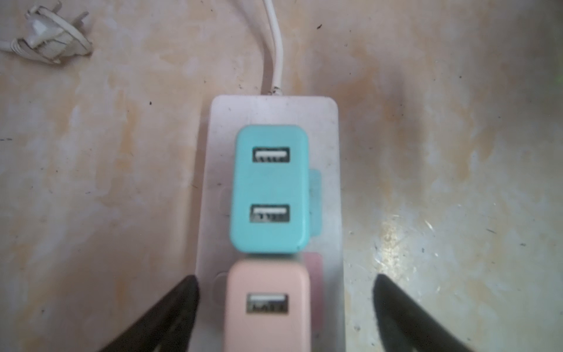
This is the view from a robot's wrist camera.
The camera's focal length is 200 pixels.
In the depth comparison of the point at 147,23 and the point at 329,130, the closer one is the point at 329,130.
